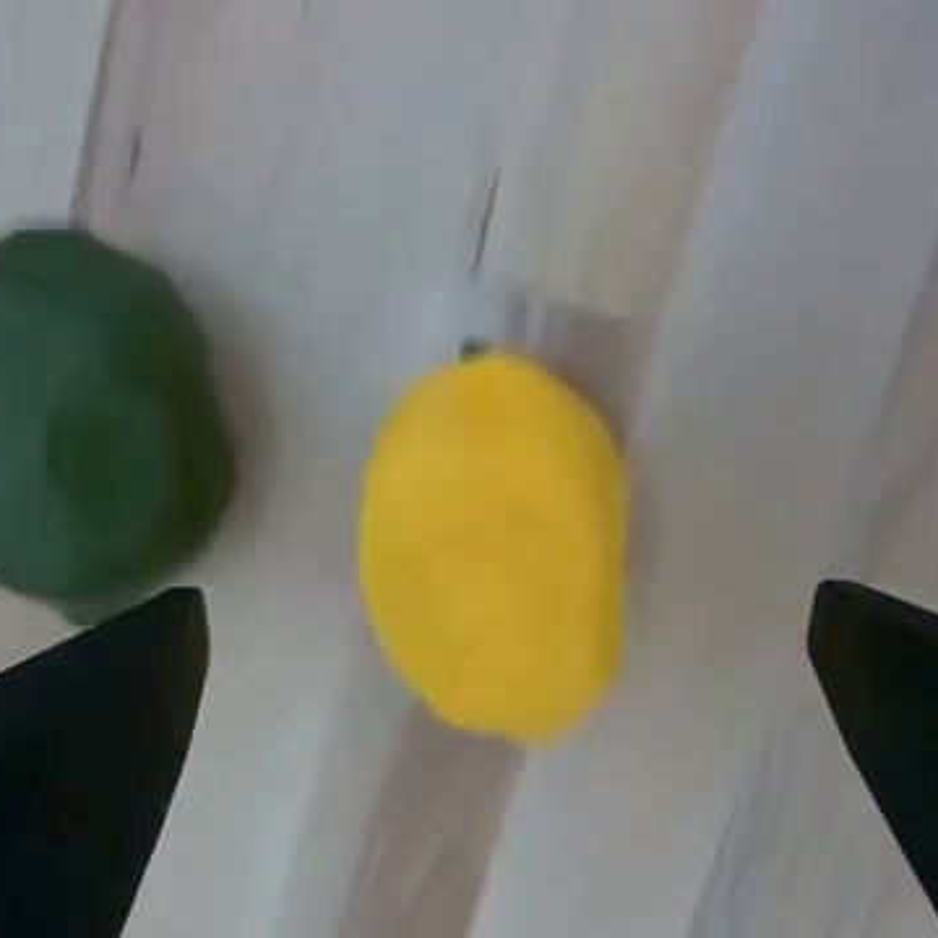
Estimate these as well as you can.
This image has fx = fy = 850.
Distance of the yellow toy lemon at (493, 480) from the gripper fingertips in cm? A rough figure will do. -> I estimate 3 centimetres.
